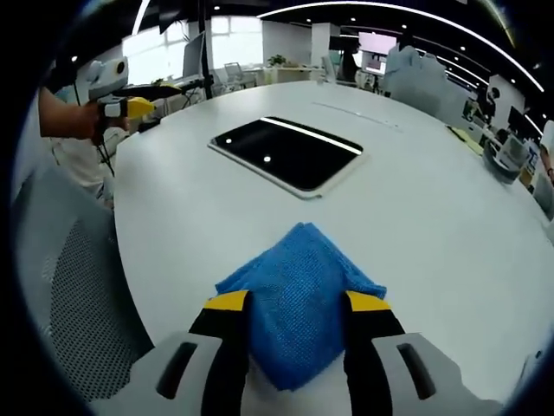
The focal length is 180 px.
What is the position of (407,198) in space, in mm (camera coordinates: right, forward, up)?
(153, 197, 16)

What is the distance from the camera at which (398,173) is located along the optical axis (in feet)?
0.77

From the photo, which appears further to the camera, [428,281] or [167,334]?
[428,281]

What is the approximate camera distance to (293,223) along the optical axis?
0.17m

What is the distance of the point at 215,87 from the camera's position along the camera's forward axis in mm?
2250

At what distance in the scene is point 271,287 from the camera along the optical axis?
10.4 centimetres

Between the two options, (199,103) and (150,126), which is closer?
(150,126)

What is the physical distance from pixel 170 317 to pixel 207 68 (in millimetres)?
1075

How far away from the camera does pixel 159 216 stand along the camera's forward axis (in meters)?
0.18

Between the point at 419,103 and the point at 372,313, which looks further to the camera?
the point at 419,103

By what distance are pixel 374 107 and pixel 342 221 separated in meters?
0.57

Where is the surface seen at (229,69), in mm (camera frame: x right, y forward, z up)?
(-1276, 2997, 3144)

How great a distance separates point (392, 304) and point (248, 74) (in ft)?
15.68

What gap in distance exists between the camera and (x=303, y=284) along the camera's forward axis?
10.2 cm

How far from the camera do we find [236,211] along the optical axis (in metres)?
0.18

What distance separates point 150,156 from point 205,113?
26.6 cm

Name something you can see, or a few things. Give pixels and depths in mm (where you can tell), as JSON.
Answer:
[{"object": "grey mesh chair", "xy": [69, 295]}, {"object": "blue cleaning cloth", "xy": [299, 290], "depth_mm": 100}, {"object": "mirror", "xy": [286, 152]}]

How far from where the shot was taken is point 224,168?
24.0 cm
